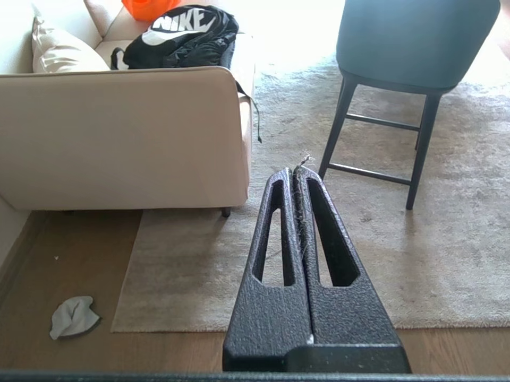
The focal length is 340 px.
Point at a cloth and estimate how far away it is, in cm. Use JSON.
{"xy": [73, 316], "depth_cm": 108.0}
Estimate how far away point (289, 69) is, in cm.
202.0
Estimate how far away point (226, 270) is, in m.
1.21
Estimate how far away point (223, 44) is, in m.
1.25
